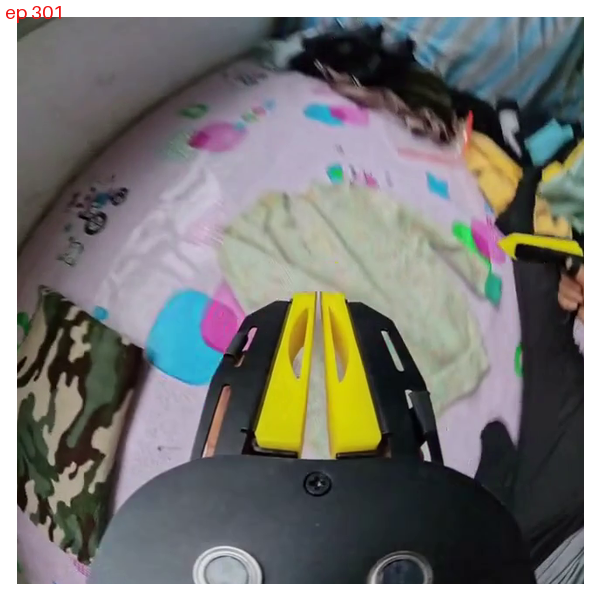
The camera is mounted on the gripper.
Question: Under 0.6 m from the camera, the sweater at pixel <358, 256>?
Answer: Yes

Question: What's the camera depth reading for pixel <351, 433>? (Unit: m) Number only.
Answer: 0.064

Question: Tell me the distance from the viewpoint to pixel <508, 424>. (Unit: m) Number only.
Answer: 0.351

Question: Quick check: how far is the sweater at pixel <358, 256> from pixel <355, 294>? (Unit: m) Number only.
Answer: 0.076

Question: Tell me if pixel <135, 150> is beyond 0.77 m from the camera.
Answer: No

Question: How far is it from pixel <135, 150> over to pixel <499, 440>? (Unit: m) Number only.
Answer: 1.029

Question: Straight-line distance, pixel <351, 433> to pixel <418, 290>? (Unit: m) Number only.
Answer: 0.406

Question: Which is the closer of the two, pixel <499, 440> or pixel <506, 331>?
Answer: pixel <499, 440>

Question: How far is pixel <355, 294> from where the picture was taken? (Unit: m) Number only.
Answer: 0.395

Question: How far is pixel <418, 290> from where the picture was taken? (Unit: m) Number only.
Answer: 0.413

